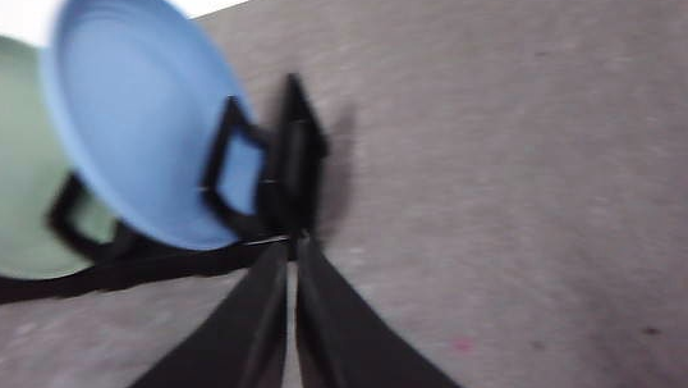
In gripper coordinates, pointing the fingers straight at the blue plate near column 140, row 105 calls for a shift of 11 centimetres to the left and 6 centimetres down.
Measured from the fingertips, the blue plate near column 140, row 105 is 30 centimetres away.
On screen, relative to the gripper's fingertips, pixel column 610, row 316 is lower.
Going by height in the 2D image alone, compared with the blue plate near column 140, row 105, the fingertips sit lower.
